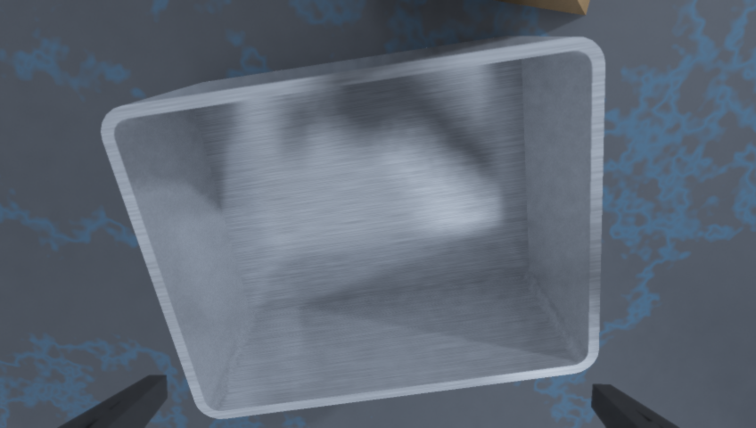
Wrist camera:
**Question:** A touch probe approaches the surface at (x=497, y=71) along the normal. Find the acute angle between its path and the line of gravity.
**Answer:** 0 degrees.

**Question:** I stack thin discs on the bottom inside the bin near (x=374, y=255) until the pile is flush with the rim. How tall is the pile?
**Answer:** 2.6 inches.

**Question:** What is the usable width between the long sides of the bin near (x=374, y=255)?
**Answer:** 4.1 inches.

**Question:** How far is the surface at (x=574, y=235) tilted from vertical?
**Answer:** 0 degrees.

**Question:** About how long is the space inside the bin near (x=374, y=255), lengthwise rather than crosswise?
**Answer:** 5.3 inches.

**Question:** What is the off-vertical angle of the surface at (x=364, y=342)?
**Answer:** 0 degrees.

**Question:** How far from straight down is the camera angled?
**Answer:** 21 degrees.

